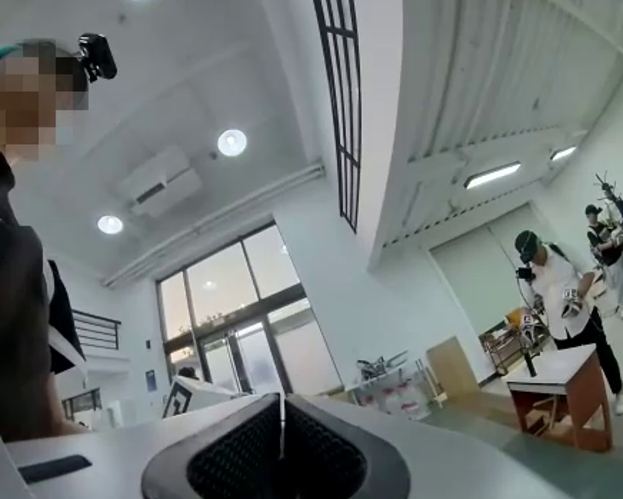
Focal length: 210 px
**Between the spot at (x=337, y=103) and the spot at (x=305, y=169), which is nearer the lens?**
the spot at (x=337, y=103)

**Between the spot at (x=253, y=225) and the spot at (x=403, y=226), which is nearer the lens?**
the spot at (x=403, y=226)

**Between the spot at (x=117, y=189) and the spot at (x=120, y=126), which is nearer the lens?**
the spot at (x=120, y=126)

**Measure the spot at (x=403, y=226) to the spot at (x=117, y=189), straight line. In metres, please.**
5.49 m

